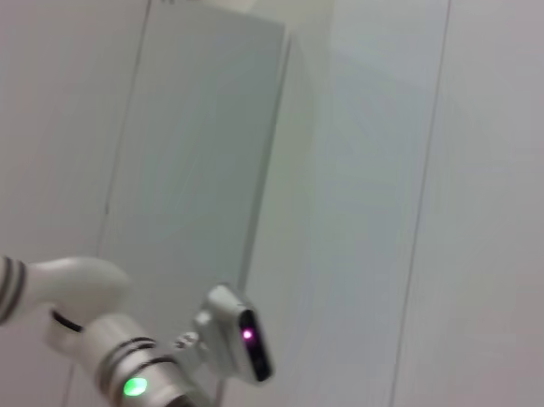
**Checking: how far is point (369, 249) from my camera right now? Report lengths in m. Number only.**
0.879

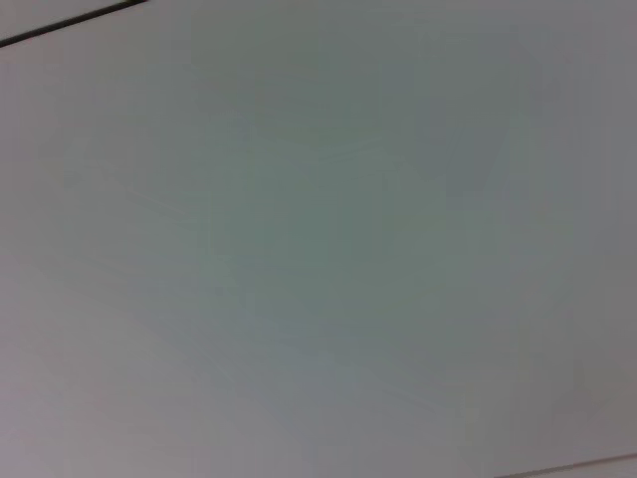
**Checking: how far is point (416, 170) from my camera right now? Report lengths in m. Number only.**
0.358

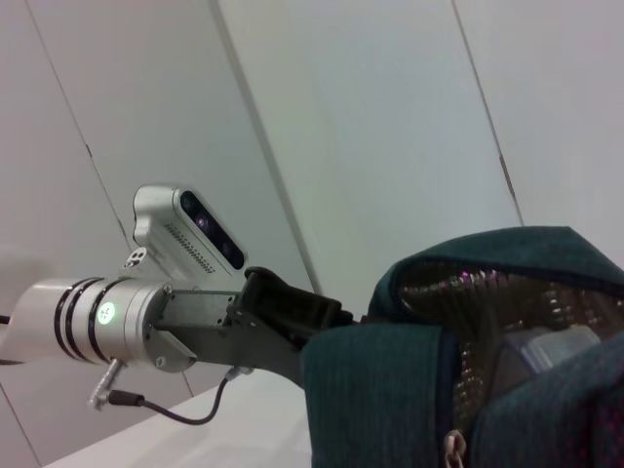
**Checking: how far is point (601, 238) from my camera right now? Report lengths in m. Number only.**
0.575

